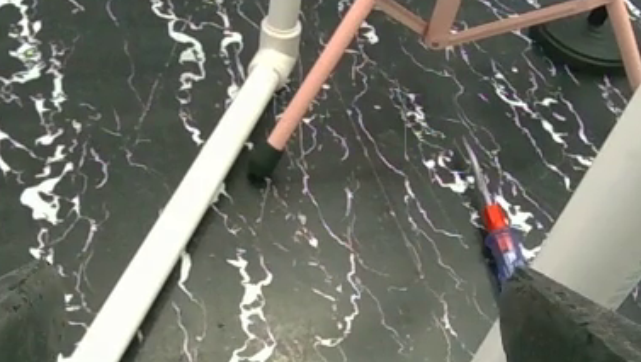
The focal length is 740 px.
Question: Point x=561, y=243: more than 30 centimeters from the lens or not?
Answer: no

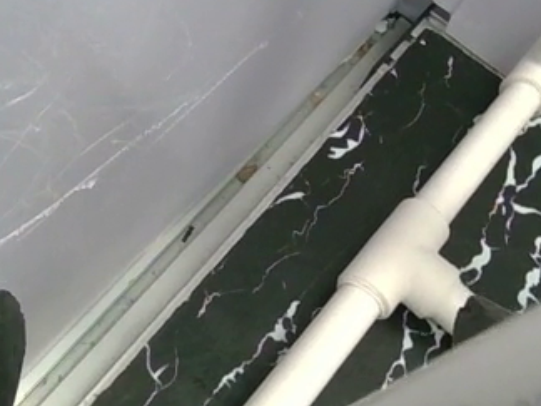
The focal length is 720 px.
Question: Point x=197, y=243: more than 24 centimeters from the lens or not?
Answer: yes

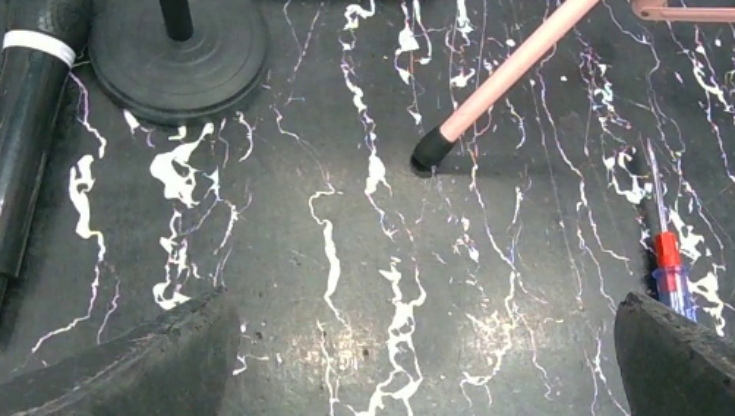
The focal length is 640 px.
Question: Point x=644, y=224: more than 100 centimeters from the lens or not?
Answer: no

